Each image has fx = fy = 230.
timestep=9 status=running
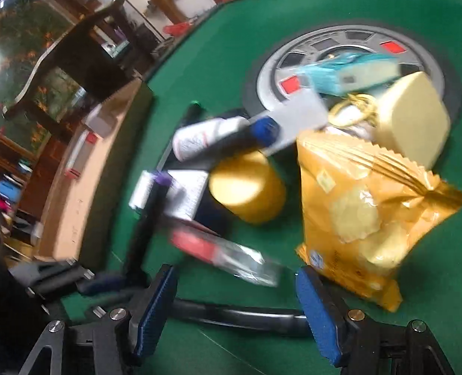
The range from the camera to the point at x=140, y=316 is 2.7 inches.
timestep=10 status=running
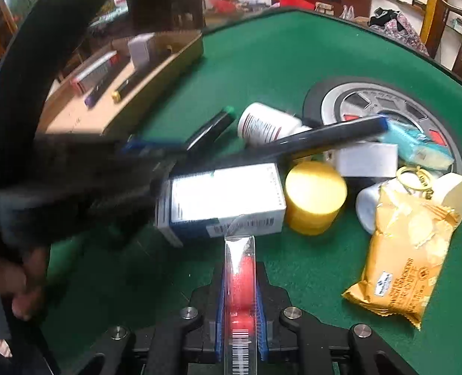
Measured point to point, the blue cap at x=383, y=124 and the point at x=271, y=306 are 5.2 inches apart.
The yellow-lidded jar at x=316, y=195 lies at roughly 5.2 inches from the camera.
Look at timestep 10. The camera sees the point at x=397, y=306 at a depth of 3.7 inches.
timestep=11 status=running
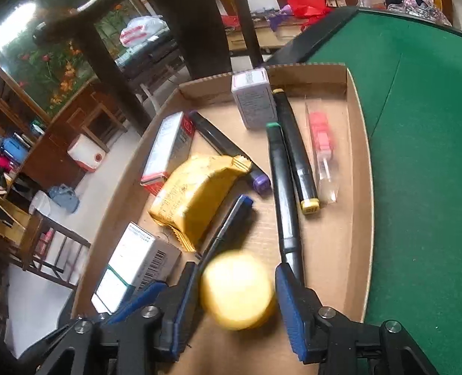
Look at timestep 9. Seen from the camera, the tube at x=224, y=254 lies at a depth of 5.1 inches.
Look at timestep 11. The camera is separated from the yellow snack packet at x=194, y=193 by 6.2 inches.
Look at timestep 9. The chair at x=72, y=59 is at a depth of 15.7 inches.
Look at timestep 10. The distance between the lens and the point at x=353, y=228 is 5.7 inches.
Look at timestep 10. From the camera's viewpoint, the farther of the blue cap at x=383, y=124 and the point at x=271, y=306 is the blue cap at x=383, y=124.
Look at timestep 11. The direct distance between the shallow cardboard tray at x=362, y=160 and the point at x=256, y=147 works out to 3.9 inches.
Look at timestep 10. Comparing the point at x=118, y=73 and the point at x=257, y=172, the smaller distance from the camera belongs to the point at x=257, y=172.
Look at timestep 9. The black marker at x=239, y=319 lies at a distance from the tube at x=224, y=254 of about 1.6 inches.
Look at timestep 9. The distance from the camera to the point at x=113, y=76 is 20.5 inches.
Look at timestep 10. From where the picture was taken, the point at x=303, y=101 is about 9.0 inches away.
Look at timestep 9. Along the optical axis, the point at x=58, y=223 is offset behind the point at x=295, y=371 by 9.8 inches.
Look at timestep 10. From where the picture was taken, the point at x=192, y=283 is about 5.4 inches away.
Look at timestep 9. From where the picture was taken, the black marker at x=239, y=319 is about 4.5 inches away.
